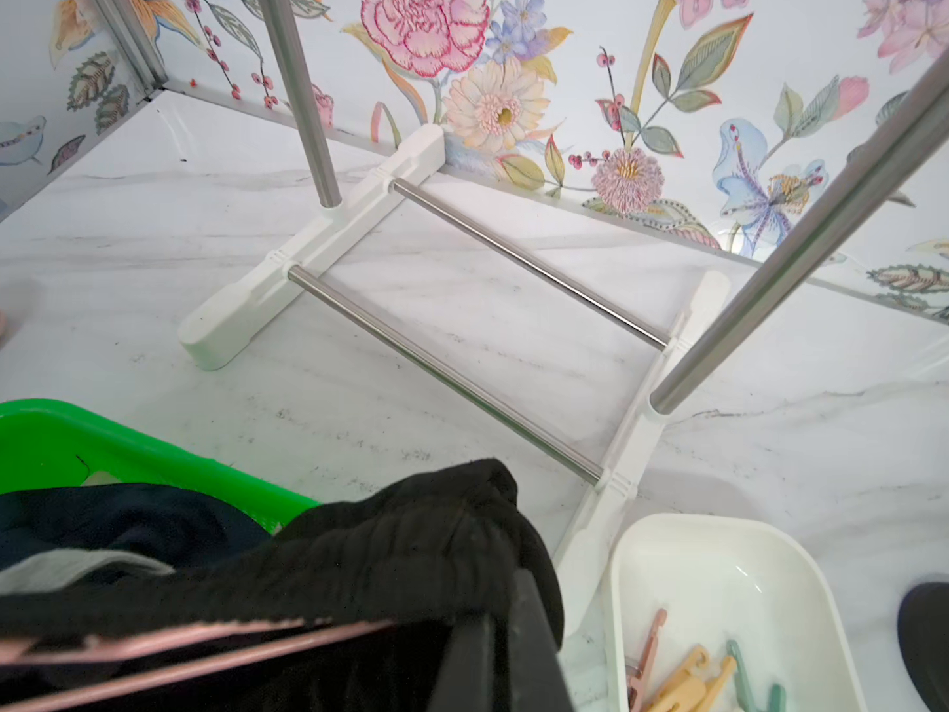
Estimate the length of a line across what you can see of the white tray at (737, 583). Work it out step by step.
True span ≈ 16.8 cm
Opposite edges: (608, 636), (844, 636)
Apparent span = 844 − 608 = 236 px
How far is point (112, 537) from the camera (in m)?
0.27
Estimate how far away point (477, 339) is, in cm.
47.2
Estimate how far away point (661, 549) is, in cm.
36.8
